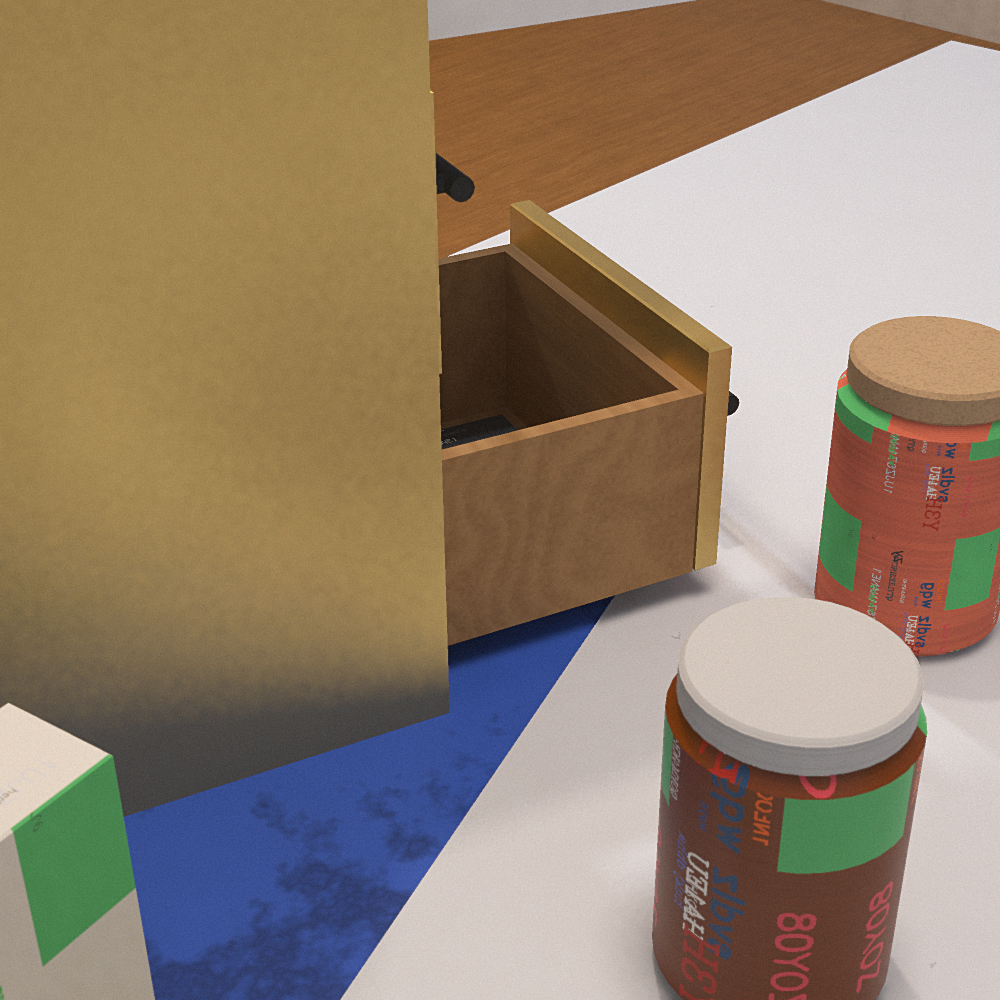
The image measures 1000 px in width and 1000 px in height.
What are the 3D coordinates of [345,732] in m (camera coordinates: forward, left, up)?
(0.698, 0.065, -0.098)

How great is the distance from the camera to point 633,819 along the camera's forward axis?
2.174 feet

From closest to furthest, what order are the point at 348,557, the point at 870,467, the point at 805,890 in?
the point at 805,890, the point at 348,557, the point at 870,467

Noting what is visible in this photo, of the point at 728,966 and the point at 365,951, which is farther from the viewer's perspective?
the point at 365,951

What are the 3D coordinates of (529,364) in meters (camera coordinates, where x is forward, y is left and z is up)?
(0.873, -0.016, 0.071)

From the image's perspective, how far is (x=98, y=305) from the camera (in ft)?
1.82

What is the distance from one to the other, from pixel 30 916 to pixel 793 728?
227 mm

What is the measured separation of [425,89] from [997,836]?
0.36 meters

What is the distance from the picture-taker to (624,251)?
1.14 meters

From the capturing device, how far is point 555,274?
83.7cm

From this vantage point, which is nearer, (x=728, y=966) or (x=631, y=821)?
(x=728, y=966)

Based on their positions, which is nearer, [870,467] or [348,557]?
[348,557]

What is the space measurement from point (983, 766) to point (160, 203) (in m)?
0.40

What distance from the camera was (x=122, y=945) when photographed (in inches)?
18.25

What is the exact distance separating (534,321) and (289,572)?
262mm

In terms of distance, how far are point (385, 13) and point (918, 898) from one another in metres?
0.38

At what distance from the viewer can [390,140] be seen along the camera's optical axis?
576mm

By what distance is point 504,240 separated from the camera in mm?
1161

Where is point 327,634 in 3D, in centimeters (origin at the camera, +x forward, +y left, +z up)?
(66.8, 7.0, -5.4)

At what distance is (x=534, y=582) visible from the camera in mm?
740

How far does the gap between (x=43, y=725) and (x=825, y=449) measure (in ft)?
1.84

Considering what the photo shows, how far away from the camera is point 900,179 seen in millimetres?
1253

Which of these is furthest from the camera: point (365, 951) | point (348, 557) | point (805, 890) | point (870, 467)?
point (870, 467)
